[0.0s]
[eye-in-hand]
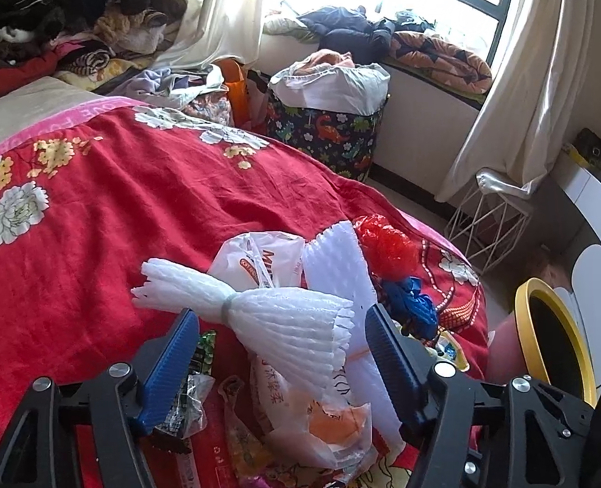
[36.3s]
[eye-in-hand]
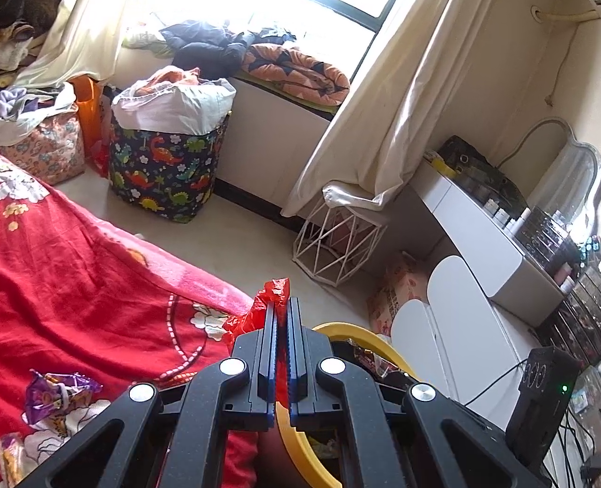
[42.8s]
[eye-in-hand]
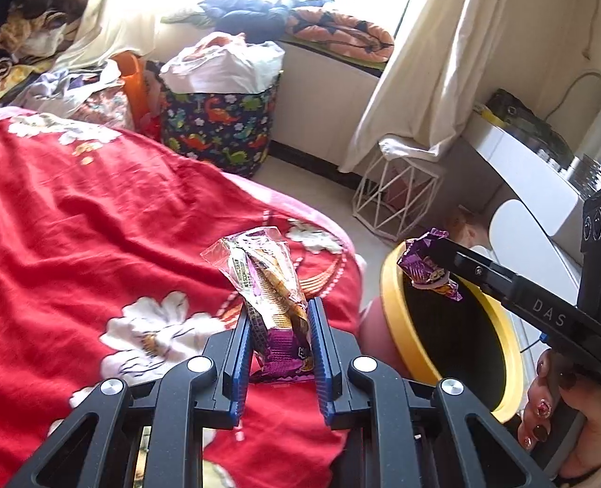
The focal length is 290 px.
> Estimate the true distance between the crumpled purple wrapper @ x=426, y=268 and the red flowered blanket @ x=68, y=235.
About 30.6 centimeters
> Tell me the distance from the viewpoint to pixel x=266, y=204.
About 34.7 centimeters
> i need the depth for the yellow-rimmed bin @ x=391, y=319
About 25.4 centimeters
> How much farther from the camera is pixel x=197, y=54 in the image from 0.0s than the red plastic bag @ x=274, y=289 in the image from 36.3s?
107.8 centimeters
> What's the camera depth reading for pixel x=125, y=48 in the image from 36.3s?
About 108.2 centimeters
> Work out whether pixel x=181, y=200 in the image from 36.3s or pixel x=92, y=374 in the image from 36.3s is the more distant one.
Pixel x=181, y=200 in the image from 36.3s
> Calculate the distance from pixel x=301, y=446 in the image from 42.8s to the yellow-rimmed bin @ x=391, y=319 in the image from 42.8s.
About 13.9 centimeters
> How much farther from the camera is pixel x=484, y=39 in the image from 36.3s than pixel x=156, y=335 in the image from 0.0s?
76.9 centimeters
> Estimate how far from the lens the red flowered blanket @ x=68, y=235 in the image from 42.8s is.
About 20.9 centimeters
